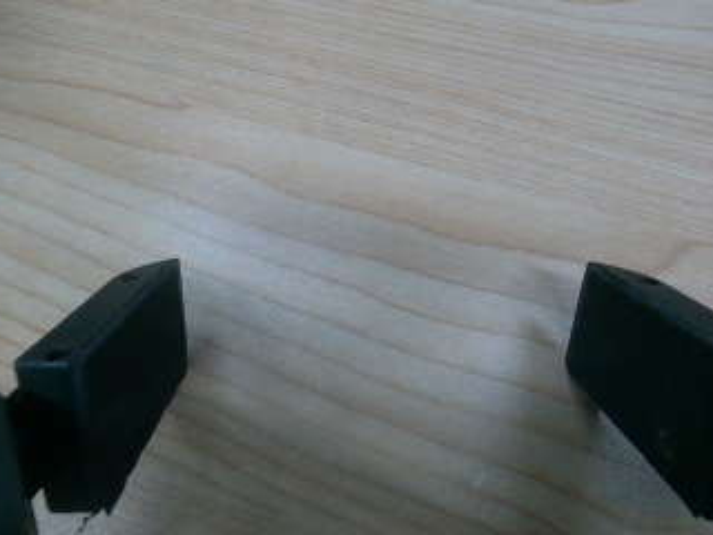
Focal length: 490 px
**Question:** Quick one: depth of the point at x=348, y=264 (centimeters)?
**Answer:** Its depth is about 11.2 cm.

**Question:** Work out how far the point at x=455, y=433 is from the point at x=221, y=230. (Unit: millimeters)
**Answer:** It comes to 69 mm.

